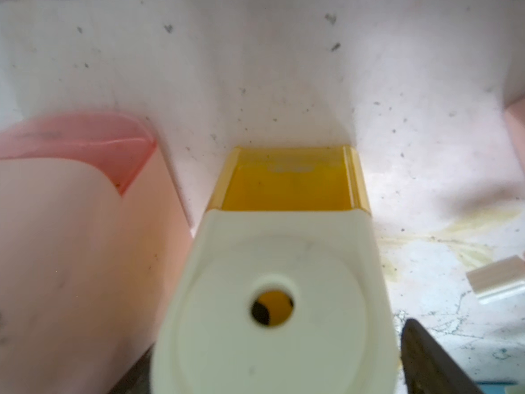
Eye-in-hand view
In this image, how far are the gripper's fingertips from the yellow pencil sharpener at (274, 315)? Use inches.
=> Around 1.5 inches to the yellow pencil sharpener at (274, 315).
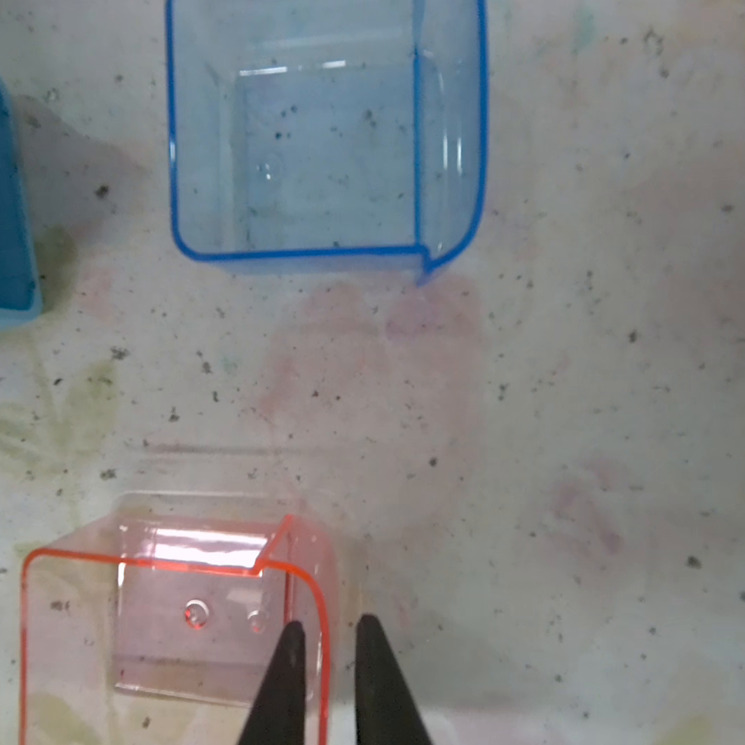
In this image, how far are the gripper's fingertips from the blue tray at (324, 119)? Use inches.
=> Around 4.3 inches to the blue tray at (324, 119).
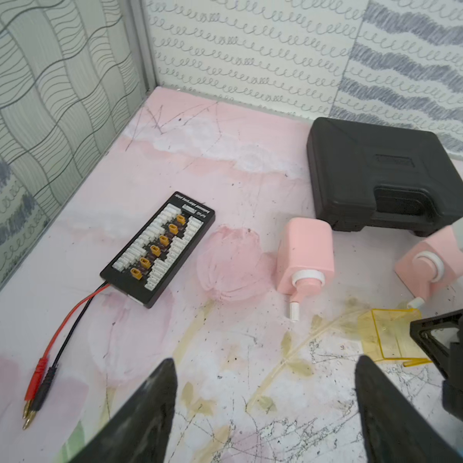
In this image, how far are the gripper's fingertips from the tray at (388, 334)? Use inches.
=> Around 11.2 inches to the tray at (388, 334).
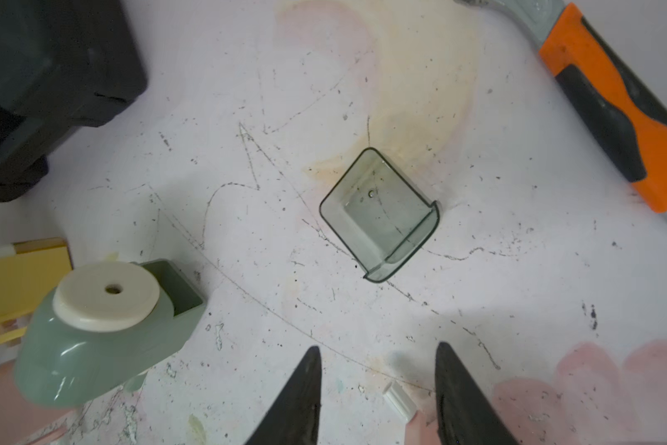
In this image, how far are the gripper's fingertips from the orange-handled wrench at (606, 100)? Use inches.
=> Around 5.9 inches to the orange-handled wrench at (606, 100).
